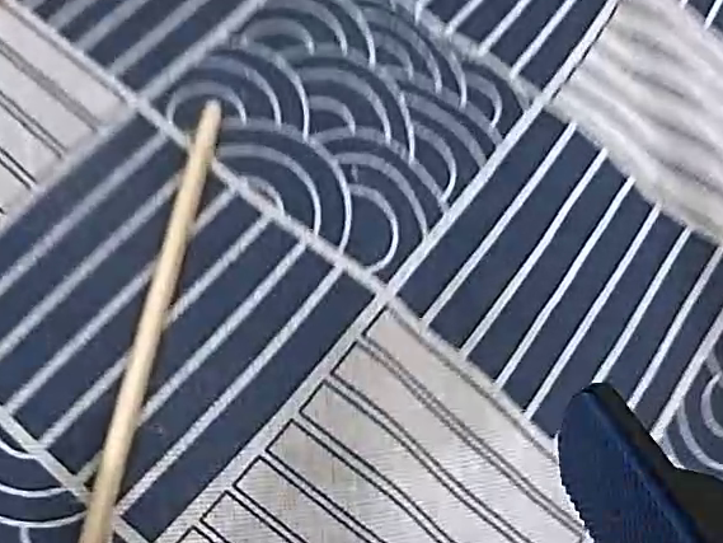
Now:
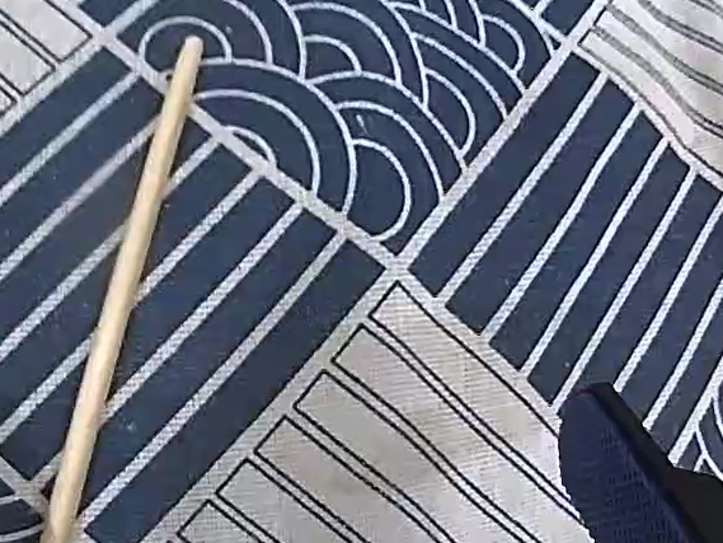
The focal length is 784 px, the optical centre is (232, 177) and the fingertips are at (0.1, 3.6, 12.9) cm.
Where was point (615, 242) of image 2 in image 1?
[583, 270]
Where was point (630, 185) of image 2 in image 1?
[597, 220]
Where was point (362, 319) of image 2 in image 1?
[356, 338]
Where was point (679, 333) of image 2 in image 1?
[644, 350]
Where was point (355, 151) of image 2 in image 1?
[350, 198]
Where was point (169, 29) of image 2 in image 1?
[193, 97]
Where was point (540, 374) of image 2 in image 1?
[514, 385]
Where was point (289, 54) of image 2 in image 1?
[294, 115]
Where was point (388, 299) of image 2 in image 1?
[378, 321]
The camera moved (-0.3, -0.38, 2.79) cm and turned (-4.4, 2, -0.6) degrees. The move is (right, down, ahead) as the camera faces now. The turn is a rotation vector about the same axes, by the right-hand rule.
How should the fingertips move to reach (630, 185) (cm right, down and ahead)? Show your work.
Match in image 1: (597, 220)
Lens distortion: too large to triangulate
Depth ≈ 15.9 cm
Right of the camera ≈ 8.9 cm
Down from the camera ≈ 0.2 cm
From the fingertips = (right, down, depth) − fingertips = (8.9, 0.2, 15.9) − (0.1, 3.6, 12.9) = (8.8, -3.4, 3.0) cm
If I closed now, would that point be between the fingertips? no
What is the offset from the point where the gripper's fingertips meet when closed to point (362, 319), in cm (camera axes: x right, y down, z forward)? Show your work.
Match in image 1: (356, 338)
Lens distortion: small
With the camera's turn undone = (356, 338) rotated by (4.4, -2, 0.6) degrees = (325, 277)
Shift in y = 277 − 319 = -42 px
Pixels from centre = 277 − 177 = 100 px
Depth = (focal length × move down − pixels from centre × move ahead) ÷ shift = (784 × (-0.38) − 100 × 2.79) ÷ (-42) = (-297.92 − 279) ÷ (-42) = -576.92 ÷ (-42) = 13.7 cm
Right of the camera = (x − centre x) × depth ÷ focal length = (362 − 232) × 13.7 ÷ 784 = 2.3 cm
Down from the camera = (y − centre y) × depth ÷ focal length = (319 − 177) × 13.7 ÷ 784 = 2.5 cm
From the fingertips = (right, down, depth) − fingertips = (2.3, 2.5, 13.7) − (0.1, 3.6, 12.9) = (2.2, -1.1, 0.8) cm
If I closed now, would that point be between the fingertips? maybe
